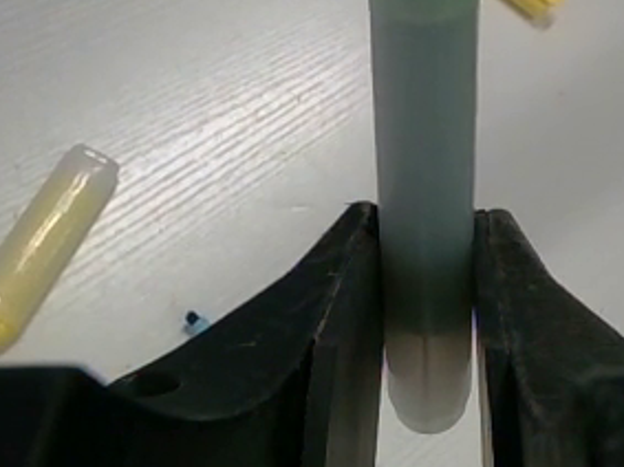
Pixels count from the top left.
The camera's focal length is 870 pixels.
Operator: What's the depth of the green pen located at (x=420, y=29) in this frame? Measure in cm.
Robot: 10.2 cm.
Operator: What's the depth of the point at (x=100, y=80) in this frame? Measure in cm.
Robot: 40.5 cm.
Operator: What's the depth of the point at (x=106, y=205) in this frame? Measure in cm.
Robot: 38.7 cm.
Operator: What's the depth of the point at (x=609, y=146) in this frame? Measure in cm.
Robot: 45.6 cm.
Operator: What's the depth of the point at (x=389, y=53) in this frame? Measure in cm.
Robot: 10.5 cm.
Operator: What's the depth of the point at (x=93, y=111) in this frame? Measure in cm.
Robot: 40.0 cm.
